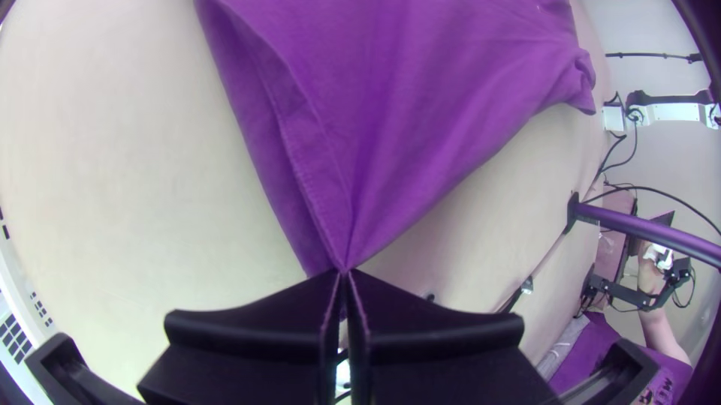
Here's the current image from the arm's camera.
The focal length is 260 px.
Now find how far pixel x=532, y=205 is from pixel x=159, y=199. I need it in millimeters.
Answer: roughly 341 mm
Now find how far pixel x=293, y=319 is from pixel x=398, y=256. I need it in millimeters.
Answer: roughly 141 mm
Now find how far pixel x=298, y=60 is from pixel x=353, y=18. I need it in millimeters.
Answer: roughly 51 mm
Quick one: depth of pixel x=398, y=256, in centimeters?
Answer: roughly 18.3 cm
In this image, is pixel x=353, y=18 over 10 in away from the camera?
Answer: no
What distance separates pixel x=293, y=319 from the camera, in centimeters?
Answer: roughly 5.2 cm
